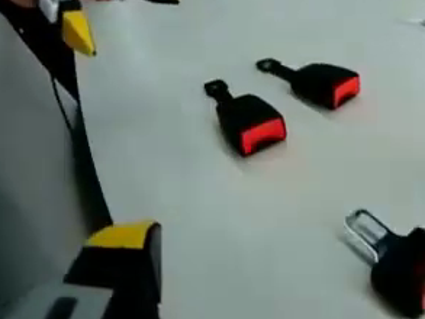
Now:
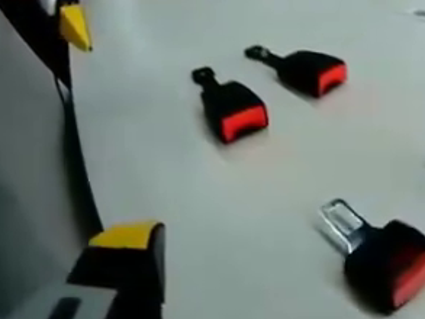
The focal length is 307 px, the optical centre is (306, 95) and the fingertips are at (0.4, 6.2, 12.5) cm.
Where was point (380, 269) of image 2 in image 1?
[407, 276]
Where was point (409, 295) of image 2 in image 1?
out of view
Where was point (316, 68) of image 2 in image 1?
[331, 81]
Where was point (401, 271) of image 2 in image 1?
out of view
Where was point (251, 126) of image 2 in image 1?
[270, 139]
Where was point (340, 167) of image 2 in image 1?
[359, 176]
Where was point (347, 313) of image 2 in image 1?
out of view
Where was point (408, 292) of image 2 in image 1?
out of view
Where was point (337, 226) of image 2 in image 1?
[362, 236]
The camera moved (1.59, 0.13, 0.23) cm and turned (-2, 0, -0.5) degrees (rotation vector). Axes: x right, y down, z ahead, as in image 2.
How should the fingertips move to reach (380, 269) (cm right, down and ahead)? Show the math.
Match in image 1: (407, 276)
Lens distortion: too large to triangulate
Depth by eye: about 14.9 cm
Right of the camera: about 4.2 cm
Down from the camera: about 9.8 cm
From the fingertips = (right, down, depth) - fingertips = (4.2, 9.8, 14.9) - (0.4, 6.2, 12.5) = (3.8, 3.6, 2.4) cm
Would the fingertips close on that exact spot? no
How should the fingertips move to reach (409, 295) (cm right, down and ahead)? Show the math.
Match in image 1: out of view, so can't triangulate
Depth by eye: about 14.0 cm
Right of the camera: about 5.8 cm
Down from the camera: about 11.4 cm
From the fingertips = (right, down, depth) - fingertips = (5.8, 11.4, 14.0) - (0.4, 6.2, 12.5) = (5.4, 5.2, 1.5) cm
Would the fingertips close on that exact spot? no
